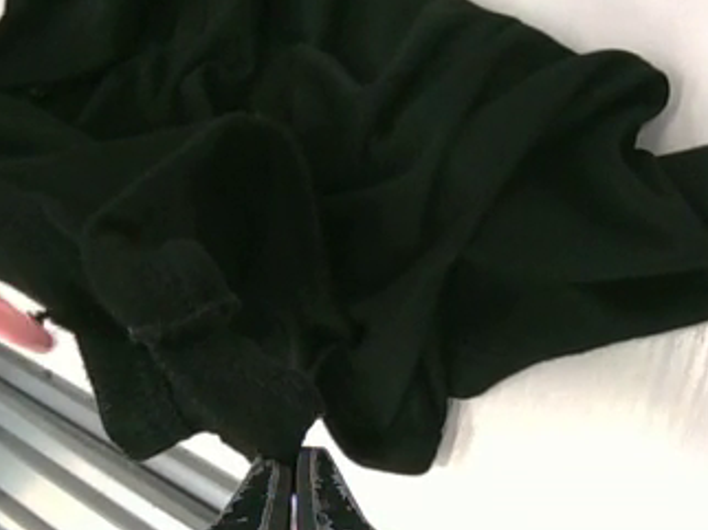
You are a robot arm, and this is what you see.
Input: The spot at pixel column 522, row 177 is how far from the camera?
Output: 0.244 m
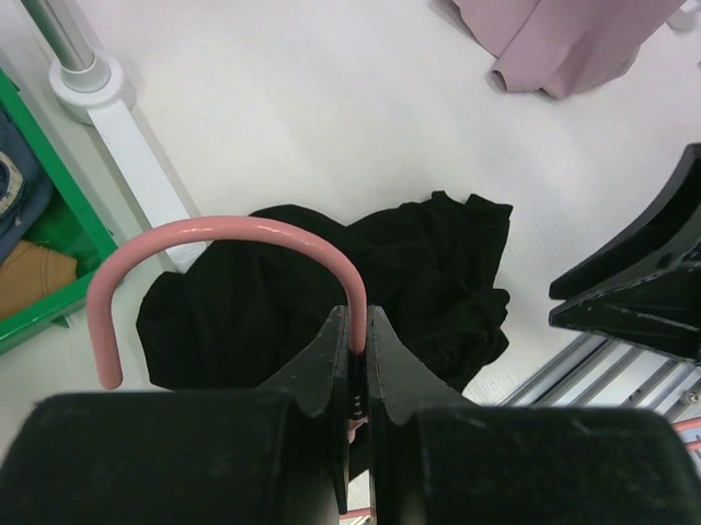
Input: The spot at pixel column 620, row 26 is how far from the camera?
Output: 0.395 m
